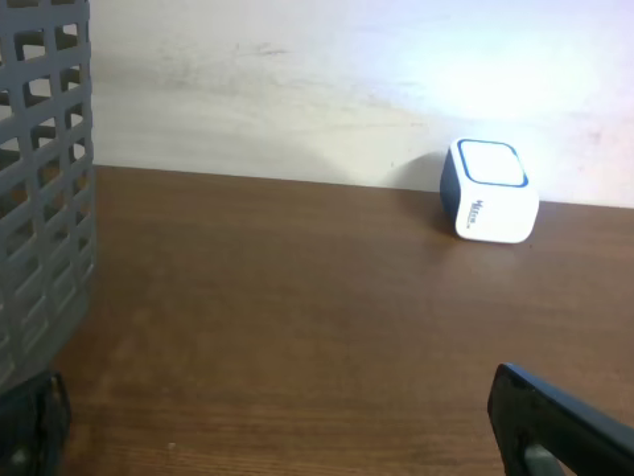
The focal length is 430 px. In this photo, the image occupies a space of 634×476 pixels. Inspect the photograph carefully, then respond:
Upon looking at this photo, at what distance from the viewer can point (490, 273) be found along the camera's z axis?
0.472 meters

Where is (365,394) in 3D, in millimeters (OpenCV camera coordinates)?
(34, 113, 312)

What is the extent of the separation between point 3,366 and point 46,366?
0.069 meters

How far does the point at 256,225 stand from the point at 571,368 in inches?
13.16

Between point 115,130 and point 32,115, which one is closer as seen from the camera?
point 32,115

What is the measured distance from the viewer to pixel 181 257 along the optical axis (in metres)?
0.434

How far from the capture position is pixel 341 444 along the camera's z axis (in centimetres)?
27.5

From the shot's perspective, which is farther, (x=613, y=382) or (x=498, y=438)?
(x=613, y=382)

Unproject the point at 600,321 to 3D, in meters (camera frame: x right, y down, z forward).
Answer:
(0.263, 0.078, 0.419)

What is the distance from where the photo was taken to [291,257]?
457mm

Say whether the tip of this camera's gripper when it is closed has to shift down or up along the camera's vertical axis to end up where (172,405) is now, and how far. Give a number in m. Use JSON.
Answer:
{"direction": "down", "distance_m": 0.080}

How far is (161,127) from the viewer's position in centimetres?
59.6

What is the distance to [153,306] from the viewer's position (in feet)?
1.199

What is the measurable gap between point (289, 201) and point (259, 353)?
275mm

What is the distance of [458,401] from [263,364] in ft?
0.476

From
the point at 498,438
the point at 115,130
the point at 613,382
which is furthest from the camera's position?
the point at 115,130

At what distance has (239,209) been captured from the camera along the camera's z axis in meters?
0.537

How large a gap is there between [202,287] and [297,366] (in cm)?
12.6

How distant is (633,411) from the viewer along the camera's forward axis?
12.98 inches

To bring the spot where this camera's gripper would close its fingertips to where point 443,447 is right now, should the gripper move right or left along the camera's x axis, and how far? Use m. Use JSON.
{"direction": "right", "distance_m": 0.090}

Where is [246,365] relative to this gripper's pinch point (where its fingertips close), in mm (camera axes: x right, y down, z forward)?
(-45, 63, 227)

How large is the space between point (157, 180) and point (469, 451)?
492mm

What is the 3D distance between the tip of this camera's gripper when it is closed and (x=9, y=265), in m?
0.196

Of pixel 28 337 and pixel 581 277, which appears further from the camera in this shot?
pixel 581 277

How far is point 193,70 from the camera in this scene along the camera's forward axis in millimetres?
559

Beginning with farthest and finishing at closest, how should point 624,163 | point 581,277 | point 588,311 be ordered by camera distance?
point 624,163 → point 581,277 → point 588,311

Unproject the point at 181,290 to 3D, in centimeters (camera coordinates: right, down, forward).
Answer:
(-12.6, 4.8, 38.8)
